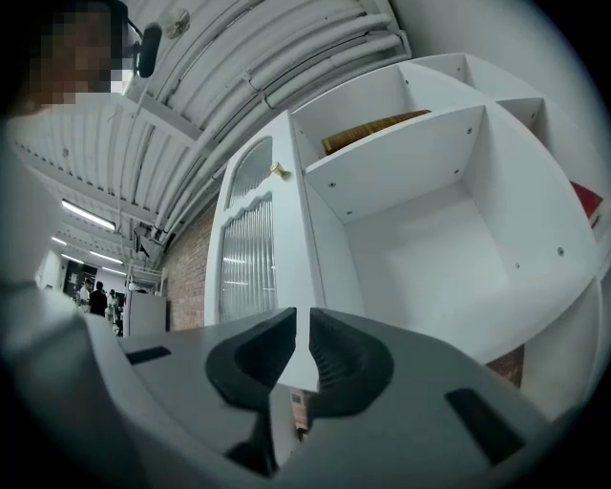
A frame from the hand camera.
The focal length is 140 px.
Q: Quick one: depth of pixel (253, 228) (mm)? Leave out the unit.
A: 271
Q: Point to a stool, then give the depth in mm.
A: Not visible
Q: Distance of pixel (389, 165) relative to the knob at (280, 171) (mm)? Leave out the unit.
A: 209
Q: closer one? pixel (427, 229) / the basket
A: No basket in this image
